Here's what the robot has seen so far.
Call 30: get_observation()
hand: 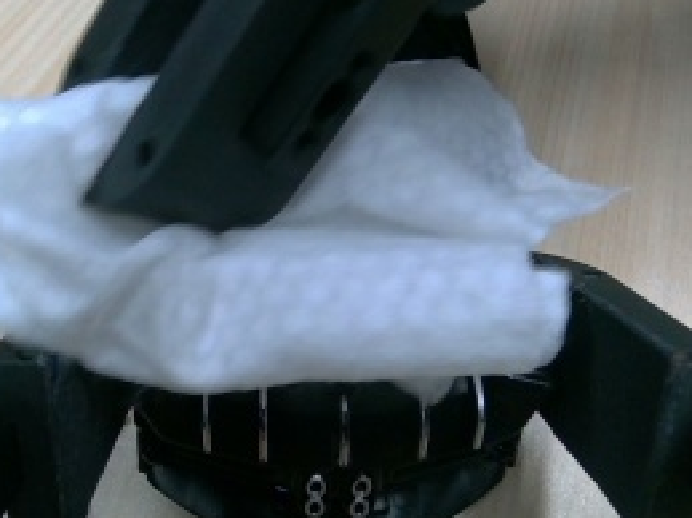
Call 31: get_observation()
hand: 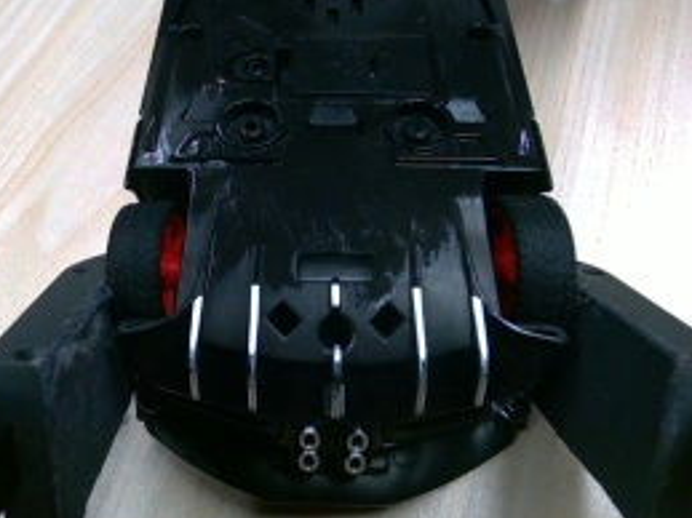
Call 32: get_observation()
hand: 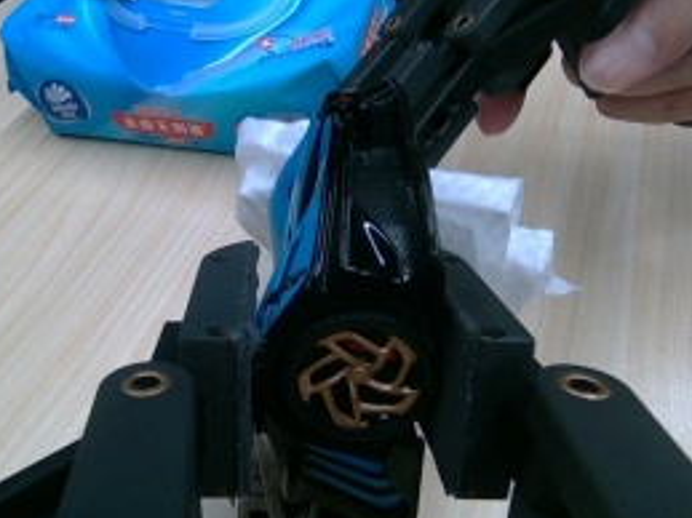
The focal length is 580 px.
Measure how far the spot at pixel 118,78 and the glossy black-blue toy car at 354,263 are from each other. In the real scene, the spot at pixel 118,78 and the glossy black-blue toy car at 354,263 are separated by 25.3 cm, point to point.
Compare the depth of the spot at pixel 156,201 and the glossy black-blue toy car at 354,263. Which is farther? Depth comparison of the spot at pixel 156,201 and the glossy black-blue toy car at 354,263: the farther is the spot at pixel 156,201.
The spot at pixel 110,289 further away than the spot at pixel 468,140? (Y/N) N
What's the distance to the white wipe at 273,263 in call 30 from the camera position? The white wipe at 273,263 in call 30 has a depth from the camera of 6.6 cm.
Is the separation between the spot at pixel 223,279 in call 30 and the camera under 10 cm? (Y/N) Y
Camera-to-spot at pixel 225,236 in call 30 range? From the look of it, the spot at pixel 225,236 in call 30 is 6.9 cm from the camera.
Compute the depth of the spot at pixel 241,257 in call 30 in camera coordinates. Along the camera's viewing axis, the spot at pixel 241,257 in call 30 is 6.6 cm out.
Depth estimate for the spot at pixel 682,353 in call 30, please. The spot at pixel 682,353 in call 30 lies at roughly 6.5 cm from the camera.
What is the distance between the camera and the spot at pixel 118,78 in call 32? Along the camera's viewing axis, the spot at pixel 118,78 in call 32 is 28.5 cm out.
